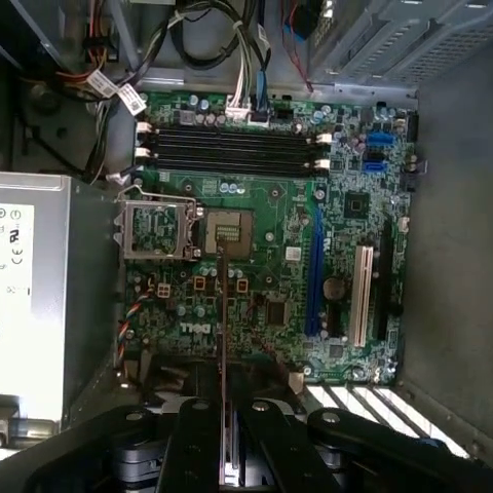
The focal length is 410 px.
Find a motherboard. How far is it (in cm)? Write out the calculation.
Position in the image: (296, 190)
Edges: (119, 220), (405, 247)
Apparent size = √((405 − 119)² + (247 − 220)²) = 287 px
True size ≈ 24.8 cm
Distance = focal length × true size / apparent size = 410 × 24.8 / 287 = 35.4 cm
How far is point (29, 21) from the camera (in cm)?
23.7
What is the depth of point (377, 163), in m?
0.342
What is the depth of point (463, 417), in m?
0.279
